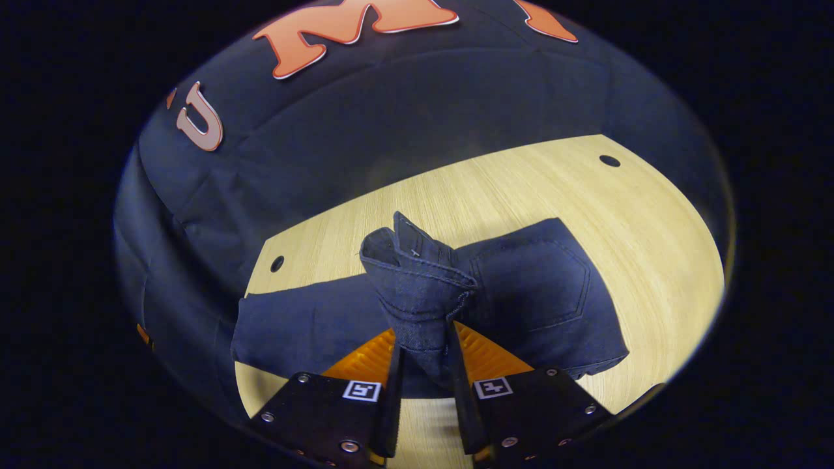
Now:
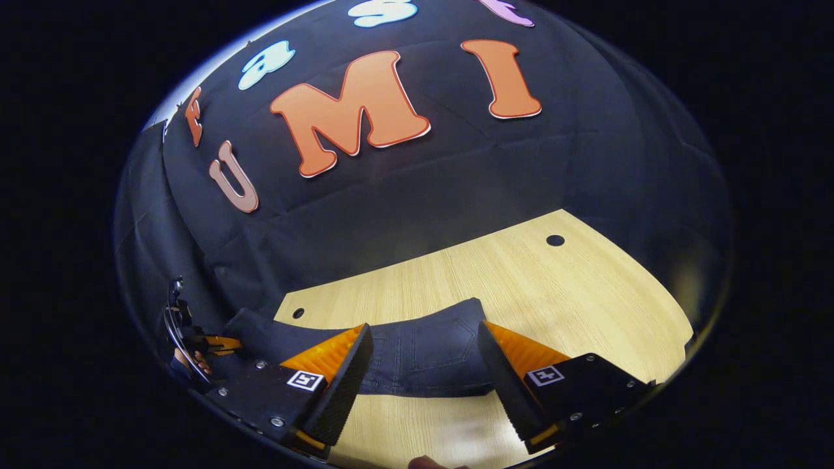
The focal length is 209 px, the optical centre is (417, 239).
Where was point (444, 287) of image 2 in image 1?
[483, 203]
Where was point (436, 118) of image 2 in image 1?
[465, 13]
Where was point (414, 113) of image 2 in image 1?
[437, 6]
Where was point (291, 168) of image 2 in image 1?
[264, 72]
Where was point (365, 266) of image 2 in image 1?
[362, 189]
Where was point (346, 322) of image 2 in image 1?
[339, 267]
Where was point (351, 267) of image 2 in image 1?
[344, 193]
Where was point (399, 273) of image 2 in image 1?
[410, 194]
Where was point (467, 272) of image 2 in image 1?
[510, 189]
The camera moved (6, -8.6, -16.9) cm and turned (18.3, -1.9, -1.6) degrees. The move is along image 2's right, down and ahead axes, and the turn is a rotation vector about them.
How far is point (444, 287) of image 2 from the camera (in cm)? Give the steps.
Same point in image 1: (483, 203)
Lens distortion: small
Without the rotation = (483, 203) rotated by (-18.3, 1.9, 1.6) degrees = (491, 272)
Disparity in x = 491 − 444 = 47 px
Pixels from centre = 491 − 417 = 74 px
Depth = (focal length × move right − pixels from centre × move ahead) / disparity = (209 × 6 − 74 × (-16.9)) / 47 = (1254 − (-1250.6)) / 47 = 2504.6 / 47 = 53.3 cm
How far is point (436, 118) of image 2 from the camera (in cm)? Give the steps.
Same point in image 1: (465, 13)
Lens distortion: too large to triangulate
Depth by eye ≈ 41.1 cm
